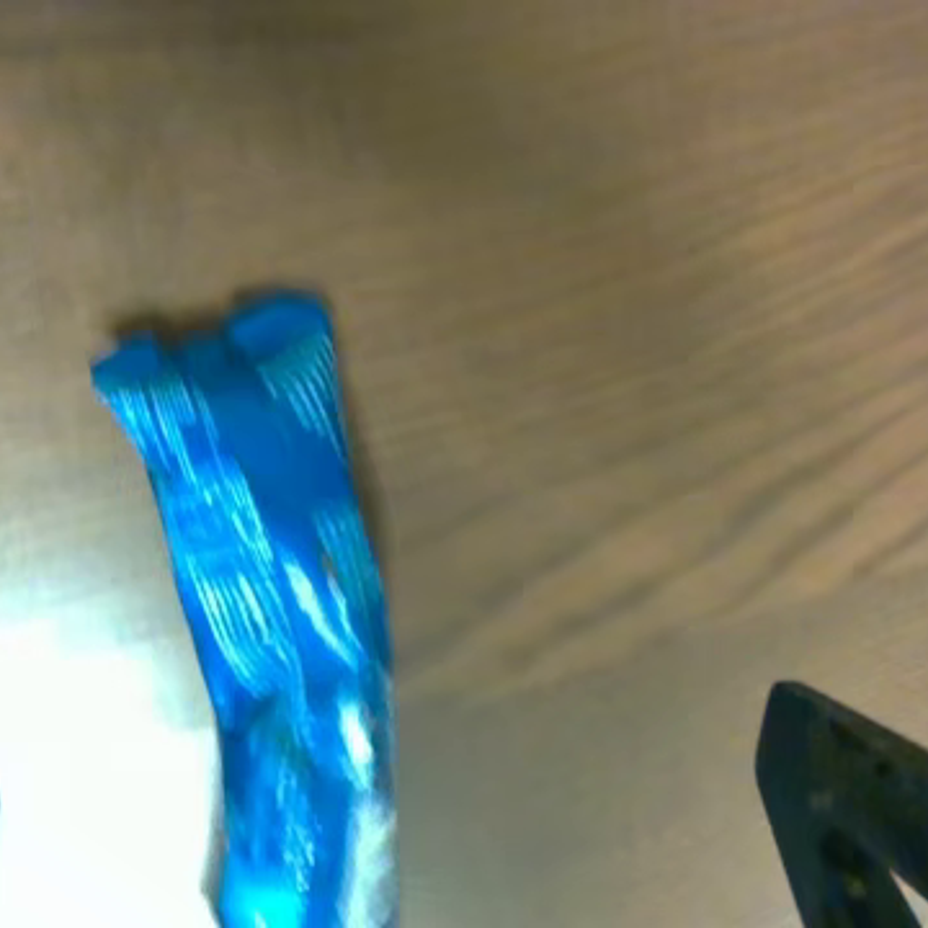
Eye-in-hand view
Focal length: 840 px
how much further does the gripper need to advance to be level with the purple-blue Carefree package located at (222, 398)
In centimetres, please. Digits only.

11.6

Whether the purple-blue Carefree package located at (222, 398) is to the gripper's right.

No.

